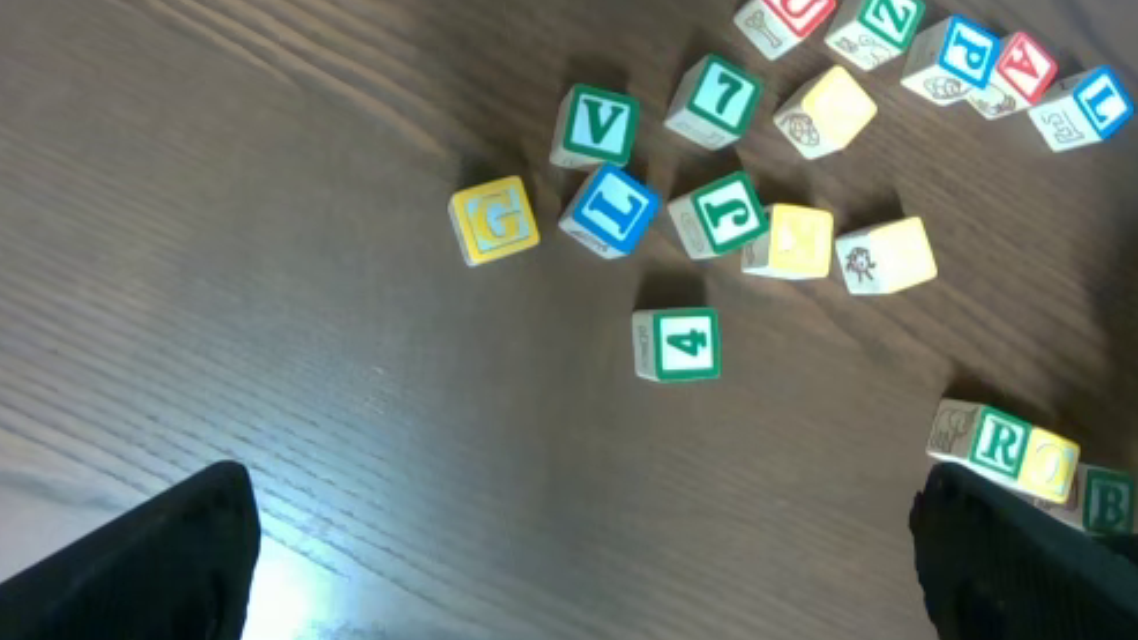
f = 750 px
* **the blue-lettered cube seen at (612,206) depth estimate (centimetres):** 32.3
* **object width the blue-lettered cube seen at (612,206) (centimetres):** 3.4
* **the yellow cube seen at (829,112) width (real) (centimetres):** 4.0
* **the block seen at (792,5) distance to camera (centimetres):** 35.2
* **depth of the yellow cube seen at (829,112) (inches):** 13.8
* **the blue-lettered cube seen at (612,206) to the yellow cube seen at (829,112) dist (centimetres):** 11.6
